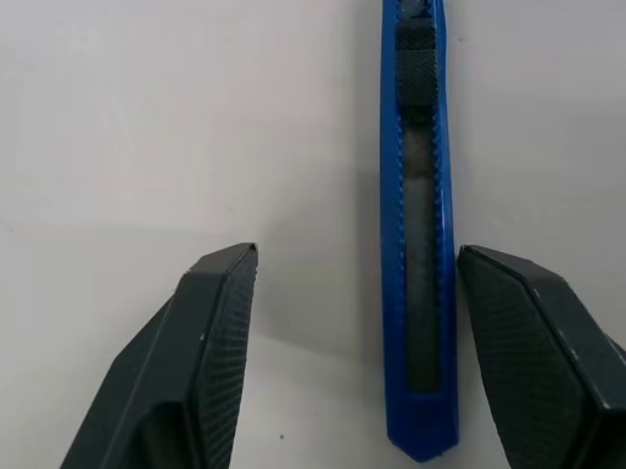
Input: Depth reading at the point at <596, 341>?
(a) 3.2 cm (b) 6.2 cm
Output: (b) 6.2 cm
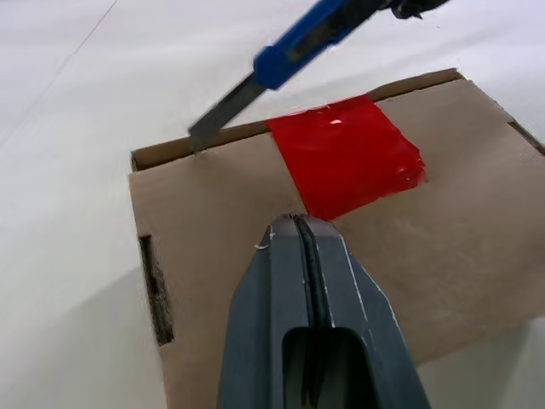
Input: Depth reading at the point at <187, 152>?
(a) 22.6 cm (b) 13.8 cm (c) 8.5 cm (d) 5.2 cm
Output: (b) 13.8 cm
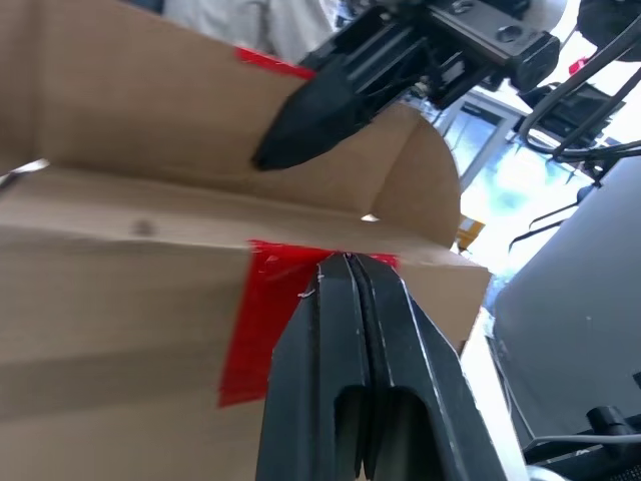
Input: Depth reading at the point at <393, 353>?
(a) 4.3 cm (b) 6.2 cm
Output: (b) 6.2 cm
